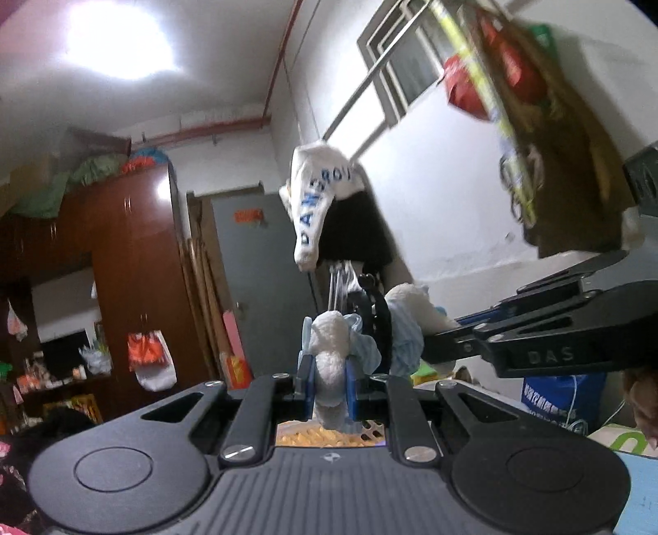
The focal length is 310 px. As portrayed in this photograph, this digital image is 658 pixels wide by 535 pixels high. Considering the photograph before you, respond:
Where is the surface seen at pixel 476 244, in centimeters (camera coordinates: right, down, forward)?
(50.0, -16.2, 94.7)

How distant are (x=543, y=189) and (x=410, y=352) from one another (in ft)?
1.53

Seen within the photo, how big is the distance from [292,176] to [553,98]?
1127mm

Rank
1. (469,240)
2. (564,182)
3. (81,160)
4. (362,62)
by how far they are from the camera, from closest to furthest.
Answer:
(564,182) < (469,240) < (362,62) < (81,160)

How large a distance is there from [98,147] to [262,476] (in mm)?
3176

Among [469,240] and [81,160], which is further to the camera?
[81,160]

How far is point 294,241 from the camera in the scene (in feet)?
9.20

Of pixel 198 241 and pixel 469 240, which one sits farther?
pixel 198 241

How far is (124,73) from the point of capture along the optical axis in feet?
5.34

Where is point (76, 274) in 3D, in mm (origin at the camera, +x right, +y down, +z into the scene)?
(-2435, -171, 2208)

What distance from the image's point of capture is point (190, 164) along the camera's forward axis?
2710 millimetres

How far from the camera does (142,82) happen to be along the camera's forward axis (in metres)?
1.84

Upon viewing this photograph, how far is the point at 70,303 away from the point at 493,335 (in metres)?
3.29

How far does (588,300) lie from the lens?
0.10 meters

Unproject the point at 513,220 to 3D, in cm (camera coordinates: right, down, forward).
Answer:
(54.8, -21.2, 77.7)

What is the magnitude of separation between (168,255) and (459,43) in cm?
229.0

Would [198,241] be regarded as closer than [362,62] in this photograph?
No

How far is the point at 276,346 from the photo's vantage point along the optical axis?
8.788 ft

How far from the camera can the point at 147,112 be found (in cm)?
227.9

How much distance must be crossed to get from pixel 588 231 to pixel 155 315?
248.9 centimetres

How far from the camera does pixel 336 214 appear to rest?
134.7cm

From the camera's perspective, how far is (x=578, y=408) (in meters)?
0.49

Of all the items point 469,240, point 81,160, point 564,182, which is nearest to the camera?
point 564,182
